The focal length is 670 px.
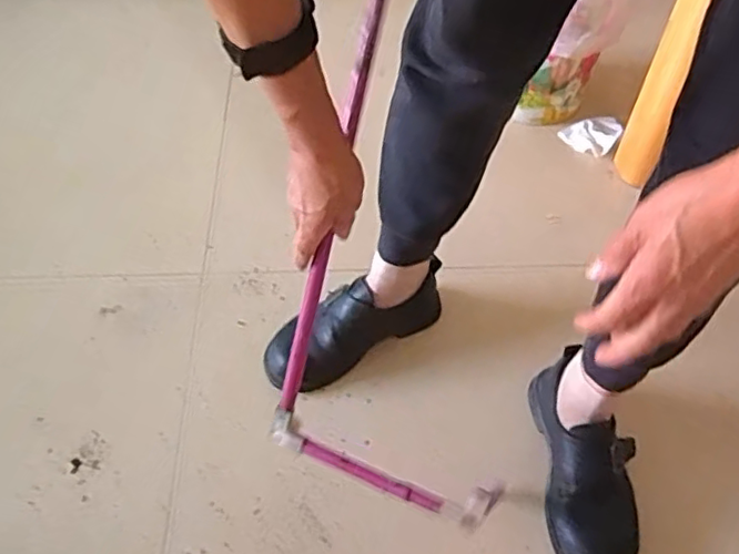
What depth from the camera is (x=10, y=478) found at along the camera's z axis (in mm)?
803

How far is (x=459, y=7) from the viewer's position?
0.564 m

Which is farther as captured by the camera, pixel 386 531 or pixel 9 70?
pixel 9 70

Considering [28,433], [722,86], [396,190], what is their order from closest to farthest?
[722,86] → [396,190] → [28,433]

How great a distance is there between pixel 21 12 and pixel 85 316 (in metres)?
0.995

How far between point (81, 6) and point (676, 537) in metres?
1.635

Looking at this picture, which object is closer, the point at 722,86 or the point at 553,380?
the point at 722,86

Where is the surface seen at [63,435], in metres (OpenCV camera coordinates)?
(-0.371, 0.193, 0.841)

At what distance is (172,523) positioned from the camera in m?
0.776

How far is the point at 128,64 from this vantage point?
1.672 metres

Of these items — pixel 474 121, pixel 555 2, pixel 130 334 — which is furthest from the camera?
pixel 130 334

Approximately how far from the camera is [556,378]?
828 mm

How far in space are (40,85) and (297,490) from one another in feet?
4.143

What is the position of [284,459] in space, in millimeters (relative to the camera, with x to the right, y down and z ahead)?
(-101, 218, 817)

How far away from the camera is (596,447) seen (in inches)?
29.28

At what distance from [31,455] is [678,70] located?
3.389ft

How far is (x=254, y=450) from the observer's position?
0.824 m

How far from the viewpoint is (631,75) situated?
4.320ft

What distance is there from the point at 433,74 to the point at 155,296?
1.835ft

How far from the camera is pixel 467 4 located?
1.847 feet

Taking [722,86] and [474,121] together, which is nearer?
[722,86]

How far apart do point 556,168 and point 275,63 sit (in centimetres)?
92.2

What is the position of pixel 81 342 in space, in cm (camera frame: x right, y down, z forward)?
(-38.5, 8.8, 92.2)
